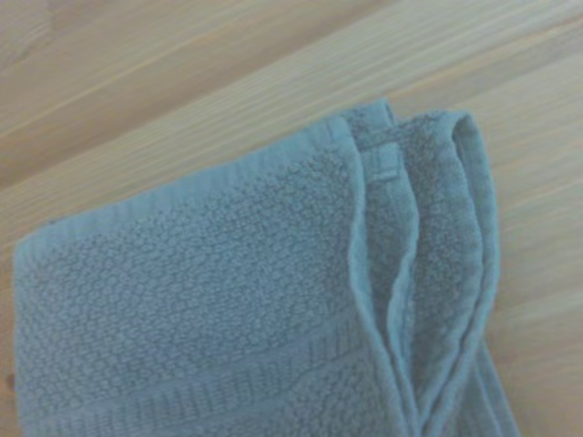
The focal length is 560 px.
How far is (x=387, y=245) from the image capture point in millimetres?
209

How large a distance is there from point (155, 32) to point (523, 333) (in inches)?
8.44

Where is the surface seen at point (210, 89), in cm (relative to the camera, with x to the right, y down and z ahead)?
(-3.7, -6.2, 26.1)

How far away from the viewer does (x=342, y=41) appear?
0.245 metres

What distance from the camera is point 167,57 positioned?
27.3 cm

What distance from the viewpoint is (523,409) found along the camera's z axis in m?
0.193

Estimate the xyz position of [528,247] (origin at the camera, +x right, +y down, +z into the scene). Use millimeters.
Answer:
(86, 9, 204)

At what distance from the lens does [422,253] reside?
0.206 metres

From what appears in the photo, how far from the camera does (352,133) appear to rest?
0.216 meters

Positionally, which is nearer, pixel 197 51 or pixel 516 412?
pixel 516 412

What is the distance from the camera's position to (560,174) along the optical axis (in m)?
0.207

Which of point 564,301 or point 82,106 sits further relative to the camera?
point 82,106

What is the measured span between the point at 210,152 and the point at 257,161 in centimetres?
3.4

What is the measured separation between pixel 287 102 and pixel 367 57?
0.039m

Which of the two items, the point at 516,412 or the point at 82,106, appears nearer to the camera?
the point at 516,412

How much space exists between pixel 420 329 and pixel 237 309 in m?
0.069

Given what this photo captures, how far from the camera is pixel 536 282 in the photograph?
0.659 feet

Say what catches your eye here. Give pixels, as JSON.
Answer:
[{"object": "towel", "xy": [209, 309]}]
